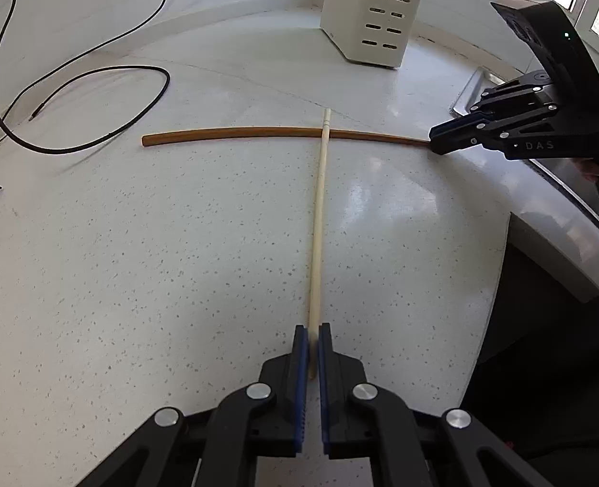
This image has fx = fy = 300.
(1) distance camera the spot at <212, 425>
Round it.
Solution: 0.06 metres
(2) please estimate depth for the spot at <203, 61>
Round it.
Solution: 0.31 metres
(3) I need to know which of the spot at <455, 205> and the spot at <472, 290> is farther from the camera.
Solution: the spot at <455, 205>
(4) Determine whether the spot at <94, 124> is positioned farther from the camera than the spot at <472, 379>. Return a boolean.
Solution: true
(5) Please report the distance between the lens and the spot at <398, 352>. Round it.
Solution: 0.13 metres
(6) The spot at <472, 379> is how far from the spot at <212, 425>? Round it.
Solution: 0.13 metres
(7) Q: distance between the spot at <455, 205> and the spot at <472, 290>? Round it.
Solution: 0.07 metres
